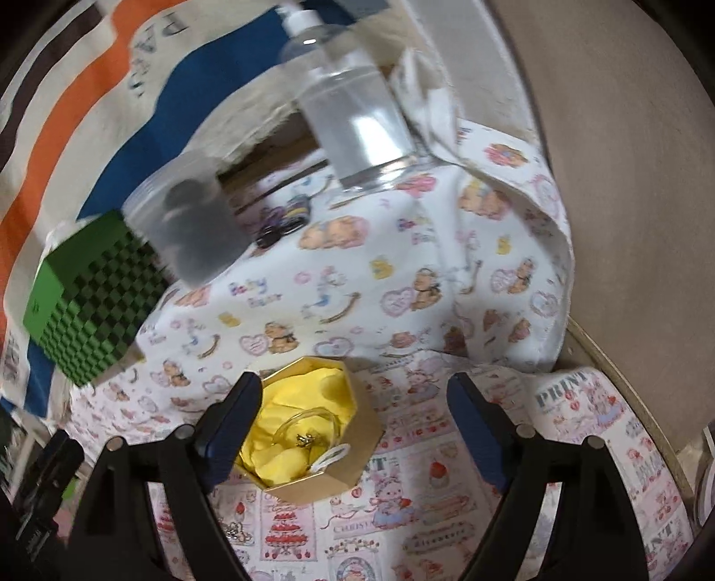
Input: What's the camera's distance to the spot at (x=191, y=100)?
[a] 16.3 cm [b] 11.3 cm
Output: [a] 16.3 cm
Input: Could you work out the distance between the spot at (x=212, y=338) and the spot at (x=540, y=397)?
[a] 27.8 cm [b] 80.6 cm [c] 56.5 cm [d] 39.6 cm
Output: [a] 27.8 cm
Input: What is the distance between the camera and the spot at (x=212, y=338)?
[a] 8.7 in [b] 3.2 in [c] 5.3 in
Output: [a] 8.7 in
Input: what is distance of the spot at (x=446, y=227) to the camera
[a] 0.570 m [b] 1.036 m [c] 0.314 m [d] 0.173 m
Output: [d] 0.173 m
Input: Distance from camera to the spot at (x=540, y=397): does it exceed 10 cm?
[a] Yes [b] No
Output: [a] Yes
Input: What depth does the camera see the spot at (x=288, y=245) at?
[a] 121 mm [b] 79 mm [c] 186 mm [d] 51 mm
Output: [c] 186 mm
